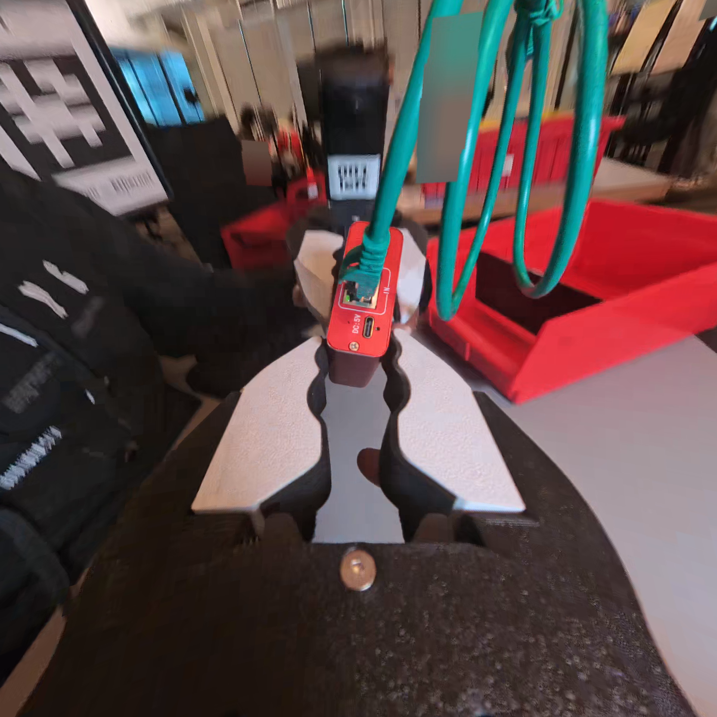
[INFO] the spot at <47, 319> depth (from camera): 0.27 m
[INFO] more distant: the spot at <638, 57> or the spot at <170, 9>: the spot at <170, 9>
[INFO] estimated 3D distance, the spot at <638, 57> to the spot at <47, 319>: 3.29 m
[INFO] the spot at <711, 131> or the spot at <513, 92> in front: the spot at <513, 92>
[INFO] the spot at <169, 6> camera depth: 4.39 m
